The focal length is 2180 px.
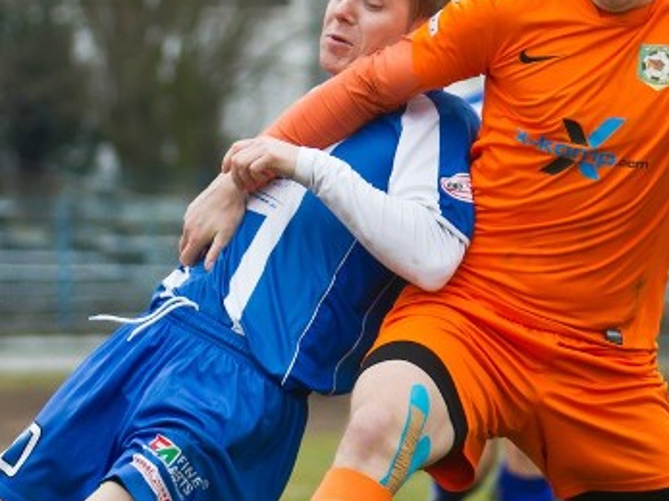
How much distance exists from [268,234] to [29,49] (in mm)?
36926

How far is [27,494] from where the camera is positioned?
5183 mm

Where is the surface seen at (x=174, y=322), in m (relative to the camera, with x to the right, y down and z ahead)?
(-0.38, 0.17, 5.19)

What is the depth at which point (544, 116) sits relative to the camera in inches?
209

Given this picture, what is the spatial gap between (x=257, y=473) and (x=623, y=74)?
4.30 feet

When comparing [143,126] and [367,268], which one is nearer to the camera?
[367,268]

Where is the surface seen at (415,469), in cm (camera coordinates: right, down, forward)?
(18, 49, 484)

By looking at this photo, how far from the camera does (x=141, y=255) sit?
116 ft

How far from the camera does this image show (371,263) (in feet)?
17.3

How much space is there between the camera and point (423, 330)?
506 cm

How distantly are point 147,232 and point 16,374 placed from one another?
5799 millimetres

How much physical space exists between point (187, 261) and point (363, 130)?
22.1 inches

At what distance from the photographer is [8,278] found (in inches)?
1322

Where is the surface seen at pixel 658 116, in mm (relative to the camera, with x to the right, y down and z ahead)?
(777, -321, 5282)

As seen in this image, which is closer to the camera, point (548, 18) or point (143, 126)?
point (548, 18)

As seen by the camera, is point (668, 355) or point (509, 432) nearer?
point (509, 432)

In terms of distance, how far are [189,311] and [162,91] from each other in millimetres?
35459

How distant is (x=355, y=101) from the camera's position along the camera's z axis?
5.29 meters

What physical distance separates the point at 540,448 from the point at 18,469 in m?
1.25

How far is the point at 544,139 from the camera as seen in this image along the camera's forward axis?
208 inches

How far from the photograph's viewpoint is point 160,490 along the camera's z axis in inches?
190
